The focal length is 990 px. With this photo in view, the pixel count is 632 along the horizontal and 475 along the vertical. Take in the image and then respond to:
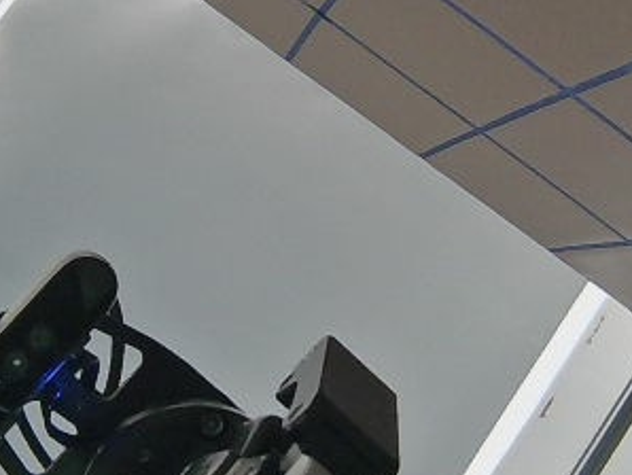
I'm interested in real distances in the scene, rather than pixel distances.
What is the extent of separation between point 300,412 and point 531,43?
792 mm

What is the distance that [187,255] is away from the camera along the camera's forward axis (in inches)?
105.60

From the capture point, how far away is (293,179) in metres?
2.74

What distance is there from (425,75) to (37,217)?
1.67m

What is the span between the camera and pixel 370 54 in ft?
4.01

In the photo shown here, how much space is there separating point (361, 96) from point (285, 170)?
1369 millimetres

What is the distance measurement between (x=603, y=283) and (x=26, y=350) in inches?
51.69

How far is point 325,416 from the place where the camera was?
23.6 centimetres

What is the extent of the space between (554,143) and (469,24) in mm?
213

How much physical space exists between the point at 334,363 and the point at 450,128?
105.6 cm

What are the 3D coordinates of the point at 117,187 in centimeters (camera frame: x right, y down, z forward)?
(-53.7, -13.6, 264.3)

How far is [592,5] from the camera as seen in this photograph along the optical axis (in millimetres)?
842

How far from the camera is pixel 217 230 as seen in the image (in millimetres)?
2699

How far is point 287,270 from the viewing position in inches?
107.86

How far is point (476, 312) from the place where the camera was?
2.86 meters

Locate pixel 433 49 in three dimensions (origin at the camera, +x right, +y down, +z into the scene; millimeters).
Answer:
(128, -205, 1102)

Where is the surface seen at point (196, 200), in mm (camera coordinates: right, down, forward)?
(-329, -102, 2687)

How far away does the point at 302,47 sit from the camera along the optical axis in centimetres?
132.9
